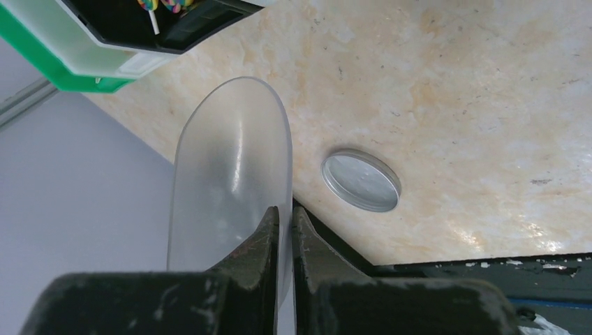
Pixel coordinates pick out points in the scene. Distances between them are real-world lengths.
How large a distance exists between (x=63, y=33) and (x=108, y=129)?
17.53 inches

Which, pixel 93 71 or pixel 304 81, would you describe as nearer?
pixel 304 81

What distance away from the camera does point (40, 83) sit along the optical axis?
2.134 feet

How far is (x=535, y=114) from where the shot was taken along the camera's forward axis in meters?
0.172

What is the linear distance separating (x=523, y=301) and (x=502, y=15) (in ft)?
0.991

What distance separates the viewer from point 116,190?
2.154ft

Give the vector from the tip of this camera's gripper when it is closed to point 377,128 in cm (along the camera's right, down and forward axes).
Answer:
(7.1, -5.4, 10.0)

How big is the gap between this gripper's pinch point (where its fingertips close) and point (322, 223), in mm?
316

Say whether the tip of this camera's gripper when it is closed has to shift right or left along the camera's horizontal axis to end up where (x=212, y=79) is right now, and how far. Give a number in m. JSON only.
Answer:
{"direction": "left", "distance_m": 0.087}

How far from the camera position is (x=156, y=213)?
670mm

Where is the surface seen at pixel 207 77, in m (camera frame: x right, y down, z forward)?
(-0.097, -0.101, 0.331)

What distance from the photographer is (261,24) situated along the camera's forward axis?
233mm

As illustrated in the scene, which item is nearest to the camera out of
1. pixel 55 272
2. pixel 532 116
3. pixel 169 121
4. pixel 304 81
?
pixel 532 116

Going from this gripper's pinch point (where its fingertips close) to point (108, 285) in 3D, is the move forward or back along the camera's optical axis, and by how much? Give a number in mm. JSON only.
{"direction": "back", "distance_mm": 117}

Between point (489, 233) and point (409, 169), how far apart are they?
0.309 feet

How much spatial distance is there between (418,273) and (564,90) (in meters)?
0.309

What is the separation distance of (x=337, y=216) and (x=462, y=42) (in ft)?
0.932

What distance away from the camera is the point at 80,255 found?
0.596 m

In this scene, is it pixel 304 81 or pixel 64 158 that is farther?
pixel 64 158

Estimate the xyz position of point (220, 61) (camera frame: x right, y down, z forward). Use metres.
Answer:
(-0.074, -0.107, 0.296)

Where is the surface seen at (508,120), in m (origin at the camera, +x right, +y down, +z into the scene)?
(0.130, -0.030, 0.183)

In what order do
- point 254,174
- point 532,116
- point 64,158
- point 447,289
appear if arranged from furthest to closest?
point 64,158 > point 532,116 > point 254,174 > point 447,289

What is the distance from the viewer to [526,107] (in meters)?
0.171

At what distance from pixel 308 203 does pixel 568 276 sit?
282mm

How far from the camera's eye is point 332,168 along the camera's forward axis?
330 mm

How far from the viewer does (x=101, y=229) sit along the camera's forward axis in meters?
0.623

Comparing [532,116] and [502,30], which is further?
[532,116]
